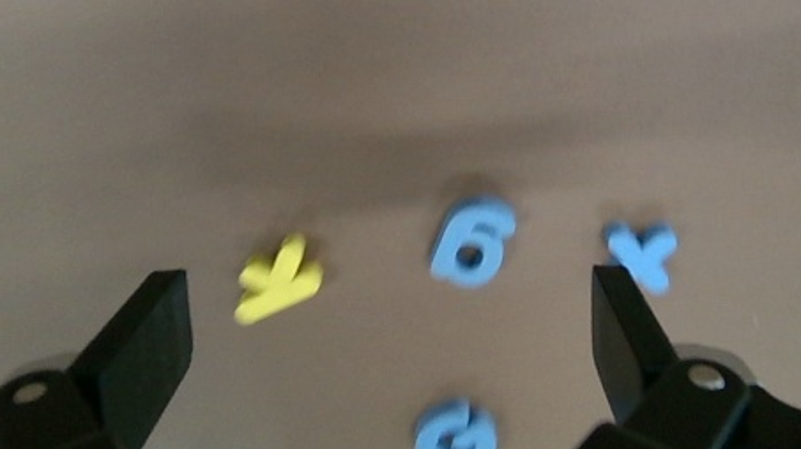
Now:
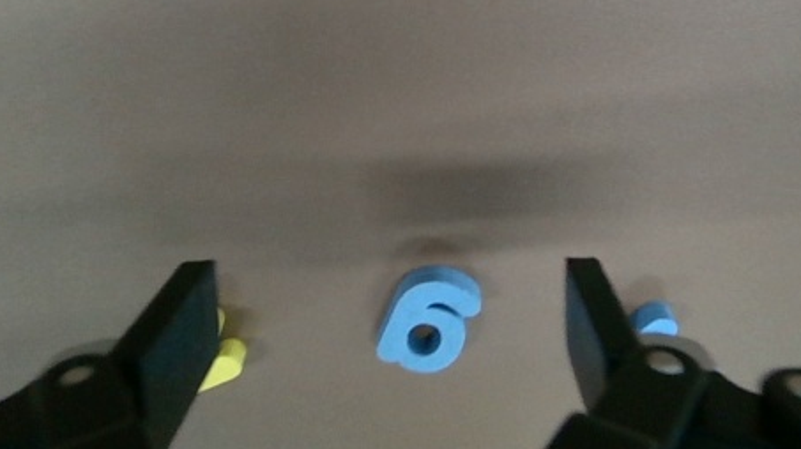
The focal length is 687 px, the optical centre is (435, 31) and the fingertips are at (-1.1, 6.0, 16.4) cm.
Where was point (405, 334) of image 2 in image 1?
[453, 255]
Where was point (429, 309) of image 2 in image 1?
[472, 232]
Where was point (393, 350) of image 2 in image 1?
[443, 269]
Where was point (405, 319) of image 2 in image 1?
[453, 242]
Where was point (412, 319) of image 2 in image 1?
[458, 241]
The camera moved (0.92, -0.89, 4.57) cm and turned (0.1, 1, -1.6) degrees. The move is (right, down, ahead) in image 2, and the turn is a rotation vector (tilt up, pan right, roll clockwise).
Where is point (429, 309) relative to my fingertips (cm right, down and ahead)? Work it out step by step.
In image 1: (472, 232)
Lens distortion: small
Corrected for the turn = (472, 232) rotated by (-0.1, -1, 1.6) degrees = (454, 234)
Shift in y = 234 - 309 = -75 px
Pixels from centre = 234 - 31 = 203 px
Depth = (focal length * move down - pixels from centre * move ahead) / shift = (687 * (-0.89) - 203 * 4.57) / (-75) = (-611.43 - 927.71) / (-75) = -1539.14 / (-75) = 20.5 cm
Right of the camera = (x - centre x) * depth / focal length = (429 - 435) * 20.5 / 687 = -0.2 cm
Down from the camera = (y - centre y) * depth / focal length = (309 - 31) * 20.5 / 687 = 8.3 cm
From the fingertips = (right, down, depth) - fingertips = (-0.2, 8.3, 20.5) - (-1.1, 6.0, 16.4) = (0.9, 2.3, 4.1) cm
Between the fingers? no
